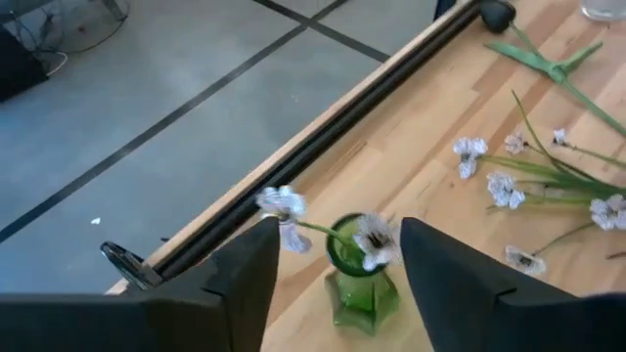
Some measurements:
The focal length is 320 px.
how much sideways and how much vertical for the gripper to target the green vase
Measure in millimetres. Digits only. Positive means left and down.
(-21, 83)
How much left-right adjustment before the fingers are lined up with the stem at x=535, y=253 in millimetres? Digits only. Positive means left.
-183
How far must I push the gripper forward so the fingertips line up with the green vase in millimetres? Digits only.
74
Depth estimate for the stem at x=535, y=253, please. Measure in millimetres. Digits only.
276
how much up/down does the arm need to go, in the gripper's own frame, to face the stem at x=535, y=253 straight on
Measure in millimetres. Digits only. Count down as positive.
101
